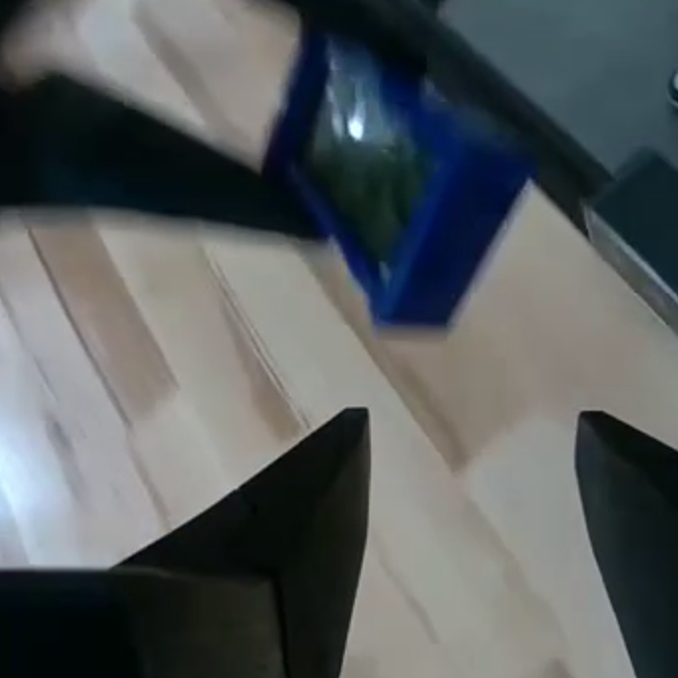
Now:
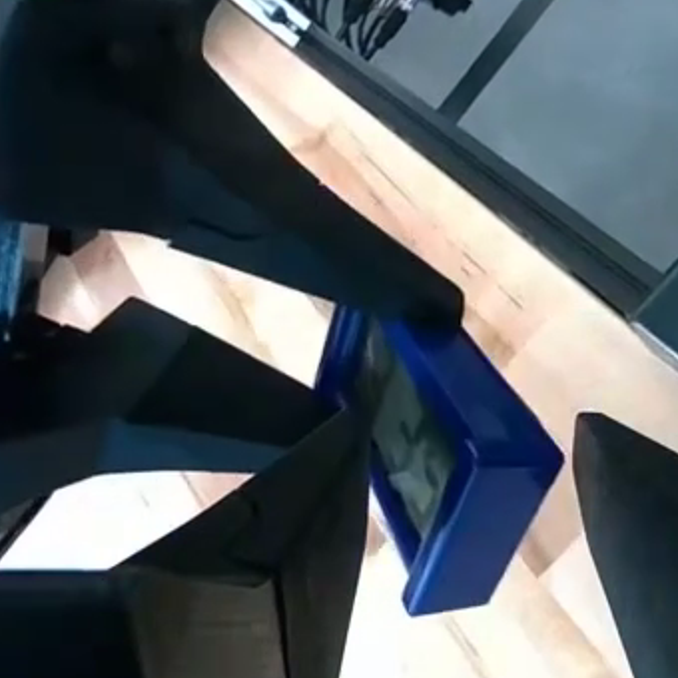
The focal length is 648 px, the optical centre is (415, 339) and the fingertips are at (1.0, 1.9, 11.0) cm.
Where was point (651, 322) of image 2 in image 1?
[607, 211]
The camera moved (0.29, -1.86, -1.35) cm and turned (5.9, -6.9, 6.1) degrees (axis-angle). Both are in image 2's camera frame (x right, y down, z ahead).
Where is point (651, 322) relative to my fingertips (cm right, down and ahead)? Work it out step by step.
Match in image 1: (607, 211)
Lens distortion: small
Corrected for the turn = (607, 211) rotated by (-5.9, 6.9, -6.1) degrees = (679, 251)
Parallax in y = 251 − 322 = -71 px
Pixels from centre = 251 − 339 = -88 px
Depth = (focal length × move down − pixels from centre × move ahead) / parallax = (648 × (-1.86) − (-88) × (-1.35)) / (-71) = (-1205.28 − 118.8) / (-71) = -1324.08 / (-71) = 18.6 cm
Right of the camera = (x − centre x) × depth / focal length = (651 − 415) × 18.6 / 648 = 6.8 cm
Down from the camera = (y − centre y) × depth / focal length = (322 − 339) × 18.6 / 648 = -0.5 cm
Offset = (right, down, depth) − fingertips = (6.8, -0.5, 18.6) − (1.0, 1.9, 11.0) = (5.8, -2.4, 7.6) cm
If I closed now, would that point be between the fingertips? no
